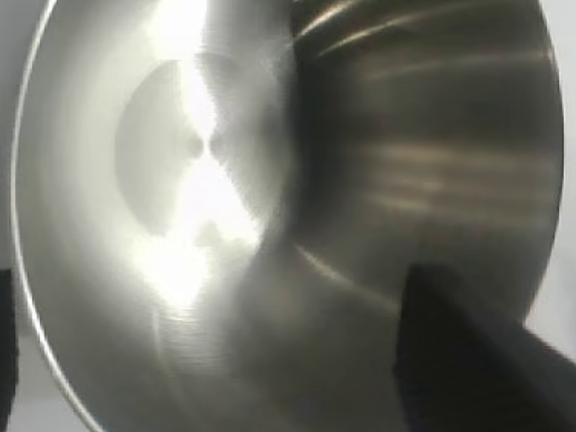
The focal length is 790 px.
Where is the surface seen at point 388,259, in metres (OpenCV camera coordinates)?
(0.036, 0.016, 0.297)

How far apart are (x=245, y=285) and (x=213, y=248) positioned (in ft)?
0.061

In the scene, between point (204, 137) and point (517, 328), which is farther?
point (204, 137)

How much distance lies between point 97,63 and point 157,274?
0.265ft

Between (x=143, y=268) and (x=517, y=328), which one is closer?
(x=517, y=328)

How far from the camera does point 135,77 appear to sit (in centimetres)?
28.5

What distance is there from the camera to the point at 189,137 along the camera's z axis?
0.297 m

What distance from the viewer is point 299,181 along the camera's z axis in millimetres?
315

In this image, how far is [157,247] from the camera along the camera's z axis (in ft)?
0.965

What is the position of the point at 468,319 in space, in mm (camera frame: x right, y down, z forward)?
(22, 13, 105)

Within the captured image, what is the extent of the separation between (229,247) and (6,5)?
122 mm

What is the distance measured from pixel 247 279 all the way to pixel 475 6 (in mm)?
129

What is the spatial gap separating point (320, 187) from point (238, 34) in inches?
2.68

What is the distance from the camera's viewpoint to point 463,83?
278 millimetres

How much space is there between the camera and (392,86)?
293mm

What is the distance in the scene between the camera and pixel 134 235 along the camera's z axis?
28.9cm

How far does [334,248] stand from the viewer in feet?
1.007

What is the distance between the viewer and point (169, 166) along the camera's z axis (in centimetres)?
29.5

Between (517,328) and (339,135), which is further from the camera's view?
(339,135)

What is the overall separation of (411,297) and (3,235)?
193mm

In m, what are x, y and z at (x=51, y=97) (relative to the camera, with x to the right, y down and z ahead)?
(-0.081, -0.040, 0.262)
